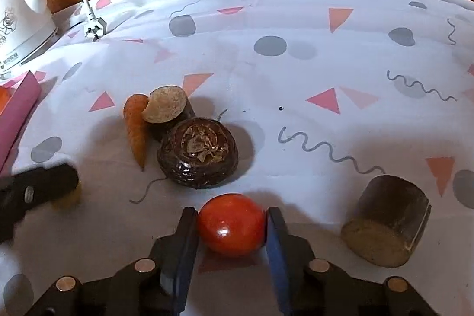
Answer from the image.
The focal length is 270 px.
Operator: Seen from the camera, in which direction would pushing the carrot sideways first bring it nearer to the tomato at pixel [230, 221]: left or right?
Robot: right
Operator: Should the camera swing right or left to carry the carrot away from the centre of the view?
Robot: right
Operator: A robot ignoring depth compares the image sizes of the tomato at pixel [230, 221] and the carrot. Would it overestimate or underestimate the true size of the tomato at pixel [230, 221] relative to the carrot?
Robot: overestimate
